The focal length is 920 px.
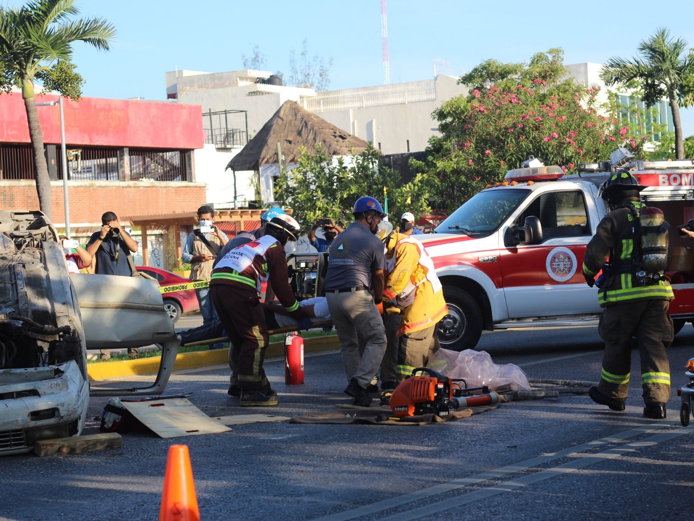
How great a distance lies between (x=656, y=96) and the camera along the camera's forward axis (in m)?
27.0

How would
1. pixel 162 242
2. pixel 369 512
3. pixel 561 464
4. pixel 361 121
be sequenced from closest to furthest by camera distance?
pixel 369 512 → pixel 561 464 → pixel 162 242 → pixel 361 121

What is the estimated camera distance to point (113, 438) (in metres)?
6.58

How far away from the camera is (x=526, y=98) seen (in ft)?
77.3

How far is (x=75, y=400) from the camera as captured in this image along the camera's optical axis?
6.39 m

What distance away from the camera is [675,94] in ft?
88.1

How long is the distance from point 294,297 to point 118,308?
5.99ft

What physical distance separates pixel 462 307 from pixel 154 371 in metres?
3.84

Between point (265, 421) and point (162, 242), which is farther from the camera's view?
point (162, 242)

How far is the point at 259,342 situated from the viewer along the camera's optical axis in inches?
333

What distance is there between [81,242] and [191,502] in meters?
33.7

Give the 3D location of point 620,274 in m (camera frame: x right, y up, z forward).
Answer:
(2.24, -0.11, 7.46)

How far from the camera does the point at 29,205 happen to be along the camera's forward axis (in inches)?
1385

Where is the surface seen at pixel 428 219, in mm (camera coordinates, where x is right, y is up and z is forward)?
(2510, 1267, 28292)

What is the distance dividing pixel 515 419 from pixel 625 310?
126 centimetres

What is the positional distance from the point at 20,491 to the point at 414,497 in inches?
91.4

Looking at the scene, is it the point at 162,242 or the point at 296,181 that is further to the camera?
the point at 162,242

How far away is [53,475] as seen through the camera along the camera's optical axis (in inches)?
230

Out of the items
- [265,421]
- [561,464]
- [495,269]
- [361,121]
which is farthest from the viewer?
[361,121]

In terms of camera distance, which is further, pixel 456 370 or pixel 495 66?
pixel 495 66

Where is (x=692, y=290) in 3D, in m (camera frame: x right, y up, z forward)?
(4.38, -0.38, 11.56)

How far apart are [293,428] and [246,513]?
95.1 inches

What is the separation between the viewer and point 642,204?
801cm
